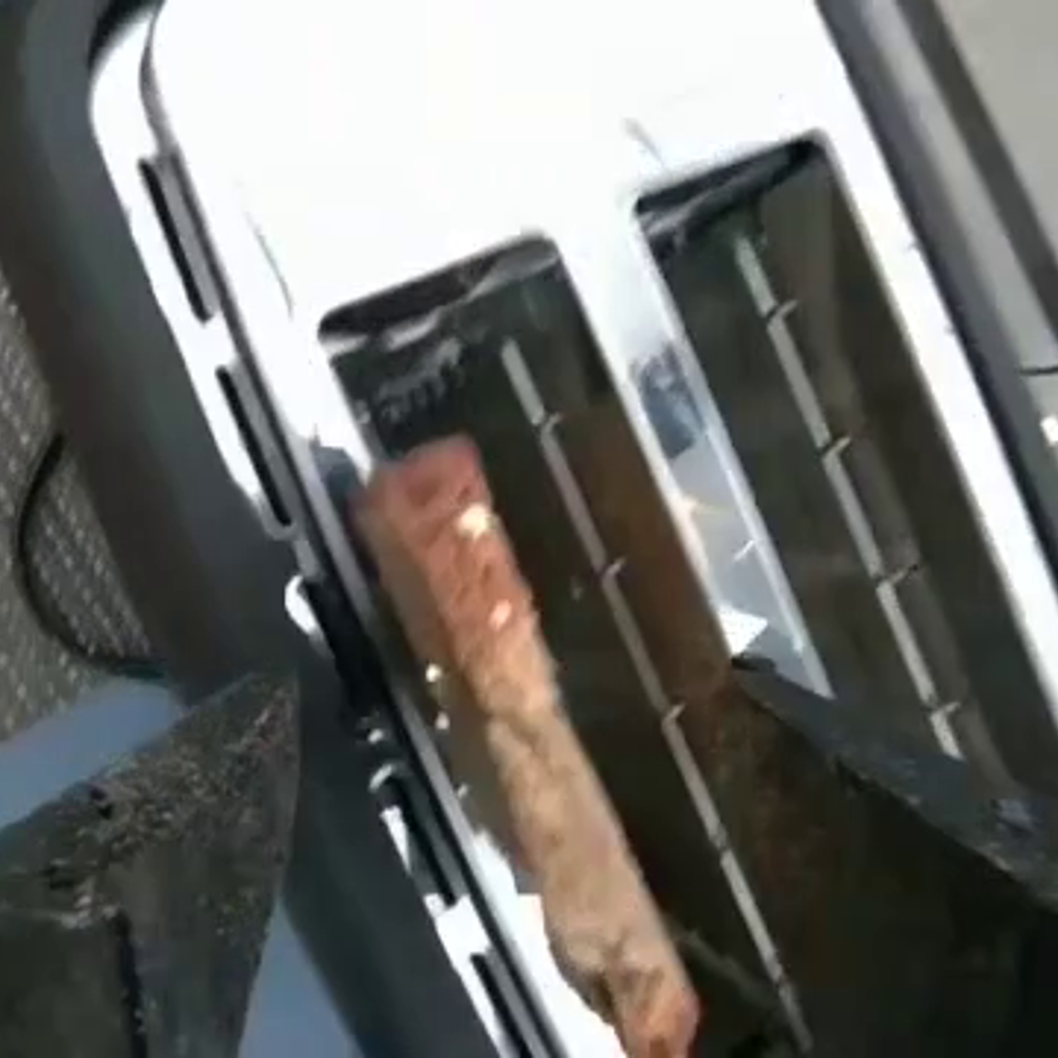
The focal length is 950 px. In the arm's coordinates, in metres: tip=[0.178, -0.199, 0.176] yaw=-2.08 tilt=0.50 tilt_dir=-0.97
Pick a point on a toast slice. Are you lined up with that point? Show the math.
Toast slice: at (509, 706)
Going straight down, the gripper lands at: (481, 691)
Offset right in the picture ≈ 0.003 m
Offset up in the picture ≈ -0.002 m
Picture right, in the arm's axes = (cos(yaw), sin(yaw)) = (cos(-2.08), sin(-2.08)) = (-0.487, -0.873)
Picture up, in the arm's axes = (-sin(yaw), cos(yaw)) = (0.873, -0.487)
Move = offset right · picture right + offset up · picture up = 0.003 · (-0.487, -0.873) + (-0.002) · (0.873, -0.487) = (-0.003, -0.002) m
New position = tip + move = (0.178, -0.199) + (-0.003, -0.002) = (0.175, -0.201) m
Distance to move = √((-0.003)² + (-0.002)²) = 0.004 m
Lined up (within 0.02 m)? 0.004 < 0.02, so yes
